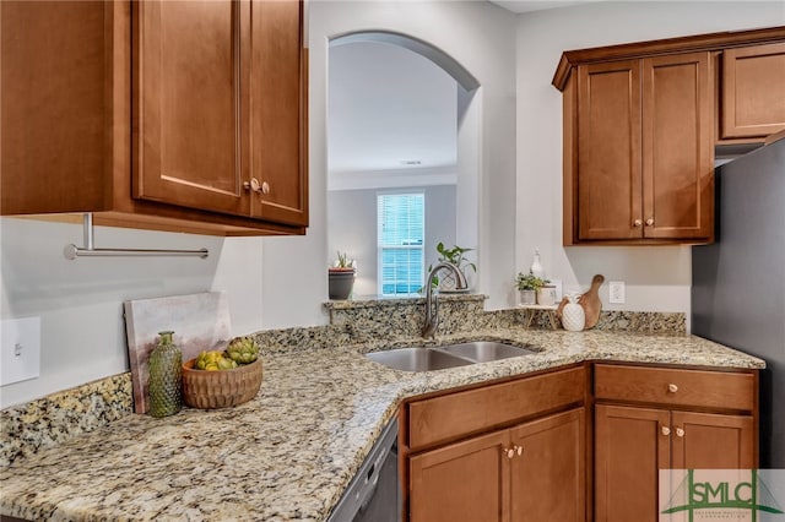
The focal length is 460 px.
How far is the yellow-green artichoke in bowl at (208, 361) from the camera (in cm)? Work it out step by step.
Edge pixels: (195, 357), (222, 357)
Physical size ≈ 7.3 cm
Size in pixels = 222 - 195 = 27 px
Distance from the camera = focal length × physical size / size in pixels = 460 × 7.3 / 27 = 124.4 cm
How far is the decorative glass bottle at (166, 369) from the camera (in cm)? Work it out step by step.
Edge pixels: (165, 331), (163, 417)
Physical size ≈ 21.8 cm
Size in pixels = √((165 - 163)² + (417 - 331)²) = 86 px
Distance from the camera = focal length × physical size / size in pixels = 460 × 21.8 / 86 = 116.6 cm
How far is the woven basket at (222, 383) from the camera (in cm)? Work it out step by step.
Edge pixels: (182, 383), (261, 384)
Physical size ≈ 20.5 cm
Size in pixels = √((261 - 182)² + (384 - 383)²) = 79 px
Distance from the camera = focal length × physical size / size in pixels = 460 × 20.5 / 79 = 119.4 cm
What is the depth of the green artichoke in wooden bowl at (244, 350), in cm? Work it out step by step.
Edge pixels: (224, 351), (259, 350)
Physical size ≈ 9.7 cm
Size in pixels = √((259 - 224)² + (351 - 350)²) = 35 px
Distance from the camera = focal length × physical size / size in pixels = 460 × 9.7 / 35 = 127.5 cm
